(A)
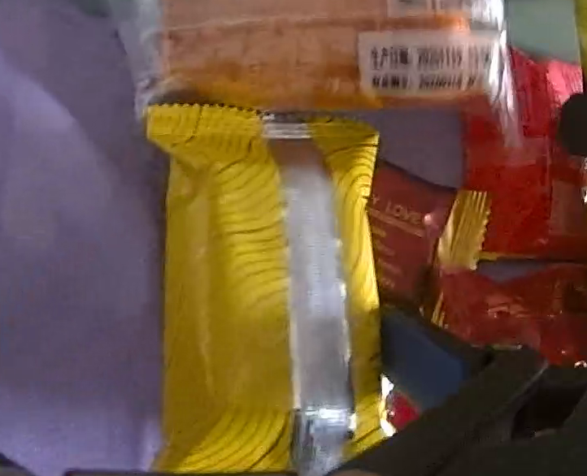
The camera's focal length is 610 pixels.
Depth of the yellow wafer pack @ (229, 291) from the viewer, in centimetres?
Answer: 13.7 cm.
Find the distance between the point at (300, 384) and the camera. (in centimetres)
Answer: 12.7 cm.
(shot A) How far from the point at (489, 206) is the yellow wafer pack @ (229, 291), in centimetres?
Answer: 10.1 cm.
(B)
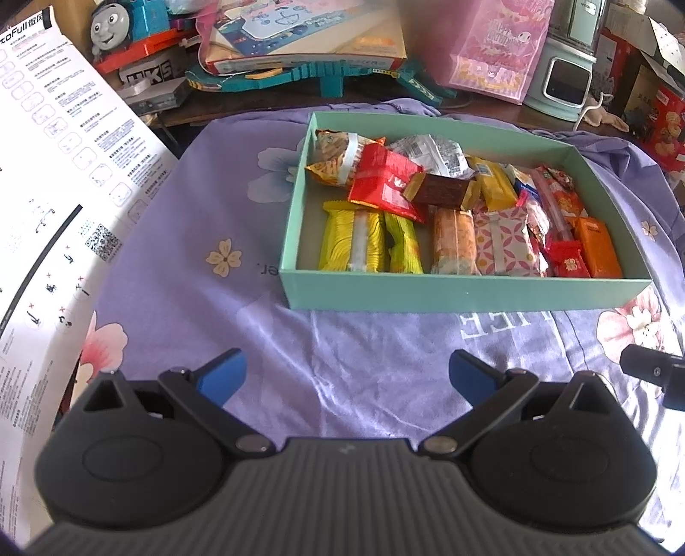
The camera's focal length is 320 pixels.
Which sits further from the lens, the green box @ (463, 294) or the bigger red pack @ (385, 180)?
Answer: The bigger red pack.
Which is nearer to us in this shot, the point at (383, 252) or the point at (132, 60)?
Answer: The point at (383, 252).
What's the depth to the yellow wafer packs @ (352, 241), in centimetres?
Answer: 27.9 cm.
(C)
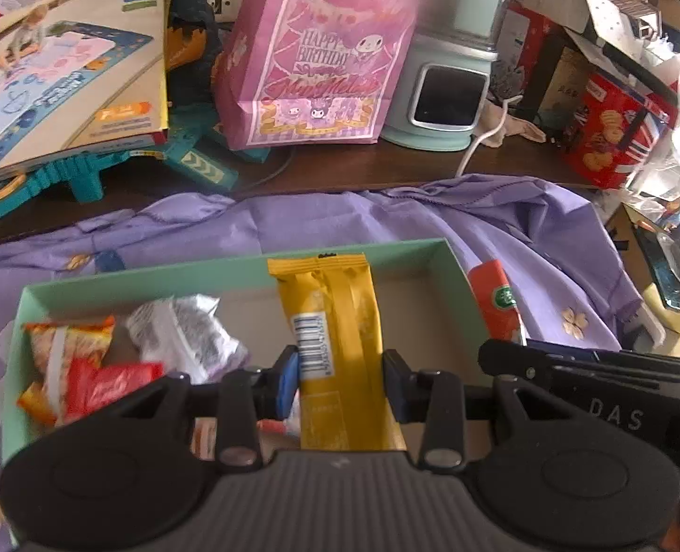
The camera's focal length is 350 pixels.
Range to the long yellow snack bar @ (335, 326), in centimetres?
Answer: 15.2 cm.
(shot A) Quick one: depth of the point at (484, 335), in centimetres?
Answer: 17.5 cm.
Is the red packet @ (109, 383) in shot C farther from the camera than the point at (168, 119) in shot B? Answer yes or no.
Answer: No.
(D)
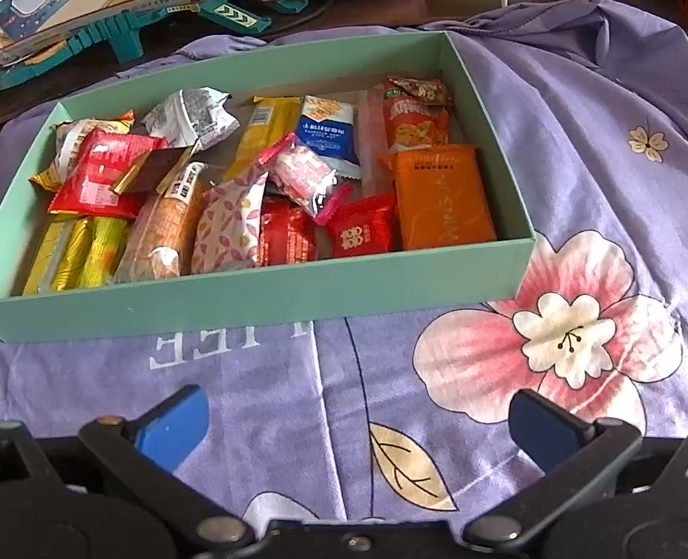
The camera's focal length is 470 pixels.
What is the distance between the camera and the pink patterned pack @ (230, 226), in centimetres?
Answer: 28.9 cm.
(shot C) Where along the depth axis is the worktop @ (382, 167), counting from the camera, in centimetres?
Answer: 44.7 cm.
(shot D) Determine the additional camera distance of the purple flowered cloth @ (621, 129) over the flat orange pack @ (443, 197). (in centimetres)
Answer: 6.6 cm.
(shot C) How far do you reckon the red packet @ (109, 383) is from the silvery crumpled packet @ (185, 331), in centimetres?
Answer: 6.9 cm.
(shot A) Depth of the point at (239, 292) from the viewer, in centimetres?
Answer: 13.7 cm.
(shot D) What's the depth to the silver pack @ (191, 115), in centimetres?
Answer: 35.9 cm.
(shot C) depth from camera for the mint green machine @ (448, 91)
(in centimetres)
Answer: 41.7 cm.
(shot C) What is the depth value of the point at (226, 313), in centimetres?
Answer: 28.2 cm.
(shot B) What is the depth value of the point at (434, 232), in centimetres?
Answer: 29.0 cm.
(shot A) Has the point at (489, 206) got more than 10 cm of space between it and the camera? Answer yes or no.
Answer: Yes.
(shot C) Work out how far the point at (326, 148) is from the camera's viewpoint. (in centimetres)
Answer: 44.6 cm.
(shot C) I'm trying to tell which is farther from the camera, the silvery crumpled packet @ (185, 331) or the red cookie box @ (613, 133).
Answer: The red cookie box.
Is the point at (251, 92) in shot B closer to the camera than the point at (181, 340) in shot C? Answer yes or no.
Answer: No.
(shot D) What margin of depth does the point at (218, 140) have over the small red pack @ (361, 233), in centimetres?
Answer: 7.8 cm.
